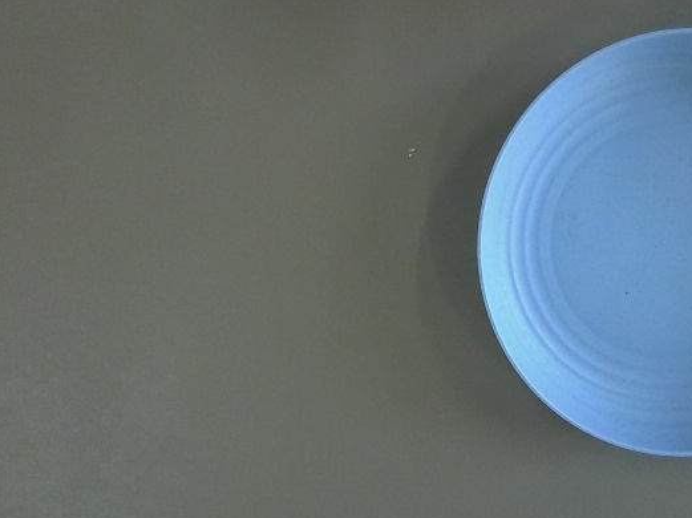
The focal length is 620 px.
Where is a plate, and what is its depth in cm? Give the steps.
Position in the image: (529, 222)
Opposite edges: (662, 31), (662, 454)
Span in pixels = 454 - 31 = 423 px
Physical span: about 22.4 cm
Distance = focal length * physical span / span in pixels = 620 * 22.4 / 423 = 32.8 cm
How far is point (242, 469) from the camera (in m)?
0.344
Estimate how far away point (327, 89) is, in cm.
33.7
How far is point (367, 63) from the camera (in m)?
0.337
